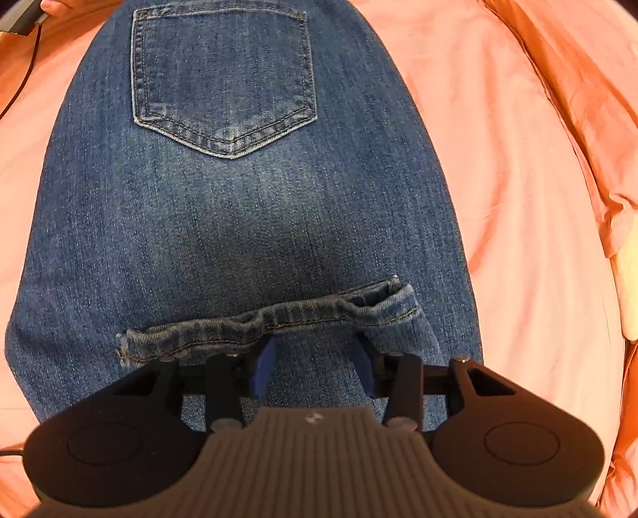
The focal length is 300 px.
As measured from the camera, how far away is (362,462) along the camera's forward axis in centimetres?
4.7

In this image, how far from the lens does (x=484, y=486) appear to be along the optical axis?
37 millimetres

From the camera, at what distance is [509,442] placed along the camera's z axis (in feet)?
0.16

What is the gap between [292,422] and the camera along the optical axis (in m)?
0.06
